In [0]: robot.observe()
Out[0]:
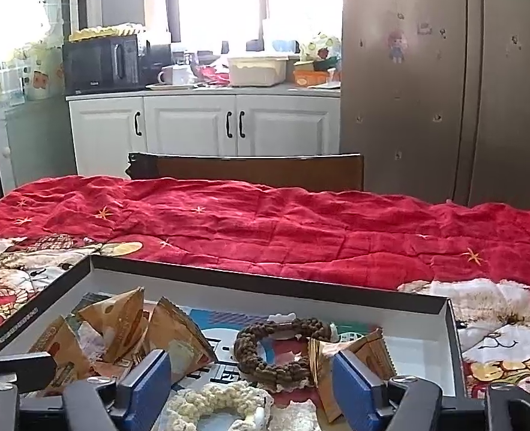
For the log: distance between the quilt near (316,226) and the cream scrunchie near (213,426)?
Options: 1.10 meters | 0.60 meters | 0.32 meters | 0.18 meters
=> 0.32 meters
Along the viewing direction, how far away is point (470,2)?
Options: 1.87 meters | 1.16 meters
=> 1.16 meters
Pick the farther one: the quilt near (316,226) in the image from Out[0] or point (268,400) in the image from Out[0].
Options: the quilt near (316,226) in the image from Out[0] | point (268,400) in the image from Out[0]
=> the quilt near (316,226) in the image from Out[0]
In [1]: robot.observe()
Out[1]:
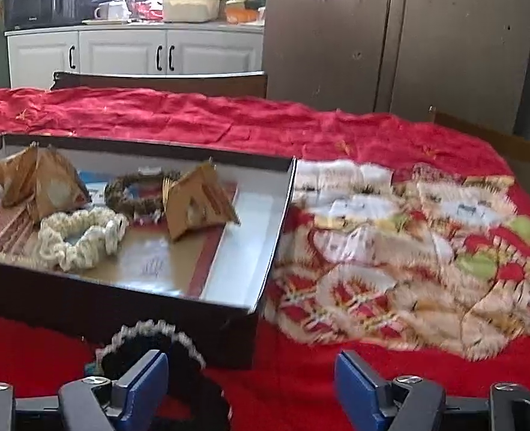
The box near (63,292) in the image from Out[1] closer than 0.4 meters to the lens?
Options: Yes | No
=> Yes
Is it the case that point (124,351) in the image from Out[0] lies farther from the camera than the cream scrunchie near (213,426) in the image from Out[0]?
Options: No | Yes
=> Yes
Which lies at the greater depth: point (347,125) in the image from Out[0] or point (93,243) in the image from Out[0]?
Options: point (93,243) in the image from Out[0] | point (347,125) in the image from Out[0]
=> point (347,125) in the image from Out[0]
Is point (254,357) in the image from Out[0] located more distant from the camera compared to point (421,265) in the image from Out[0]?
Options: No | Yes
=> No
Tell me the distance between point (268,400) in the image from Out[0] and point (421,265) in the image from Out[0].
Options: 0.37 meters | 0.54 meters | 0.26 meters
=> 0.26 meters
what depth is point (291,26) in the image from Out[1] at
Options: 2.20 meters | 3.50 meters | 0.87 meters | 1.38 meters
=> 1.38 meters
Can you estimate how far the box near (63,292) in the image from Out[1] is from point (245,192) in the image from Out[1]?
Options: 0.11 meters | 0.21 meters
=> 0.21 meters
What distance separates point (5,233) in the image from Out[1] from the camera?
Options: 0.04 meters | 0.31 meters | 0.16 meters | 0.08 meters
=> 0.31 meters
